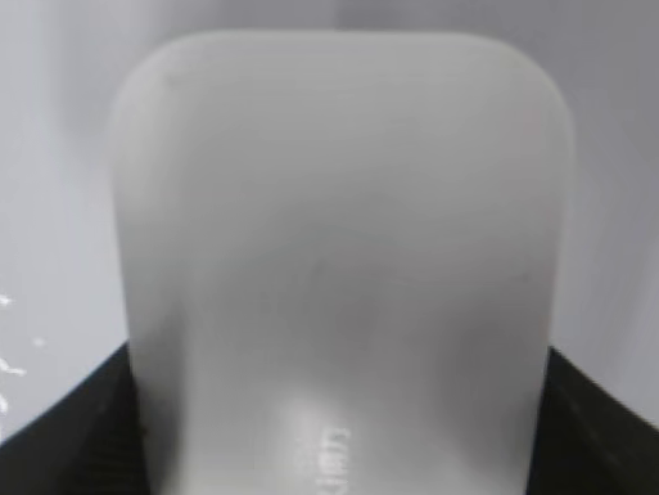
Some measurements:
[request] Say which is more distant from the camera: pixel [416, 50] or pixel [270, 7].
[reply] Pixel [270, 7].
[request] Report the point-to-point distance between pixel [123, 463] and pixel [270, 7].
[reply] 3.8 in.
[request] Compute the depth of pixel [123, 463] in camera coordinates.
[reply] 3.6 in.
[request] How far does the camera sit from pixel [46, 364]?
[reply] 7.1 in.
